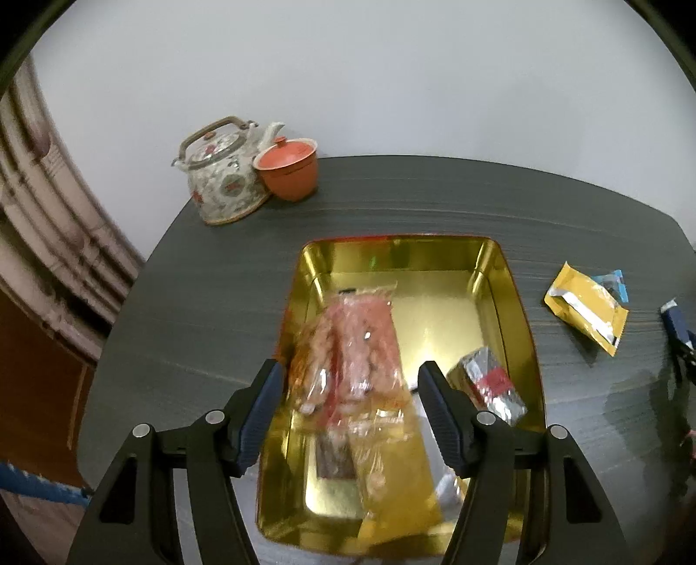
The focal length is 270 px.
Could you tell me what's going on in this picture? Two black gripper fingers reach over a shiny gold-coloured tray of packaged items on a dark table, with a patterned teapot, a small orange-red lidded pot and a few more packets around it.
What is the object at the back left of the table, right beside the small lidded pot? A patterned teapot
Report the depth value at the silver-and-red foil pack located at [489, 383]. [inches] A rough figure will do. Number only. 6
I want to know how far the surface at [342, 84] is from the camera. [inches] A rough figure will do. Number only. 12
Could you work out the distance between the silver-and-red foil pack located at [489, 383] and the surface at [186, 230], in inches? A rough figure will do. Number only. 18
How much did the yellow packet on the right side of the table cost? I can't tell its price from the photo.
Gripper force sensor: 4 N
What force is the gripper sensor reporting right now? The gripper force sensor reads 4 N.
